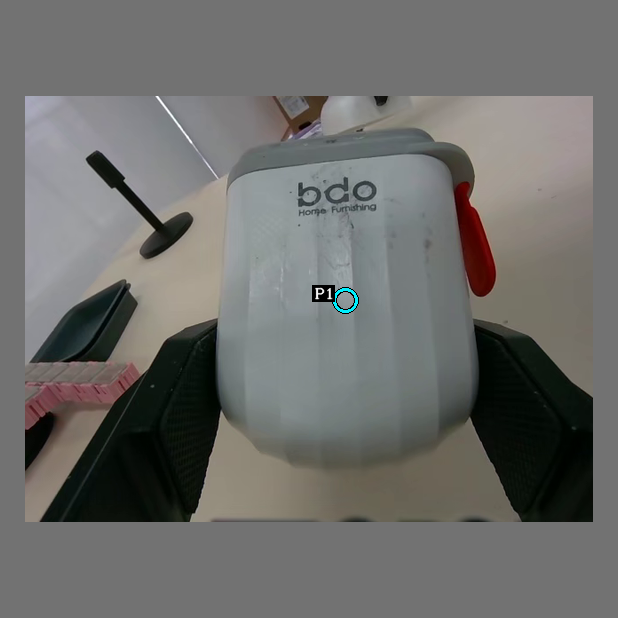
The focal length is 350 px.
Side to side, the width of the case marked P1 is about 5.8 cm.
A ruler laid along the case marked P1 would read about 8.2 cm.
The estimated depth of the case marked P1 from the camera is 7.4 cm.
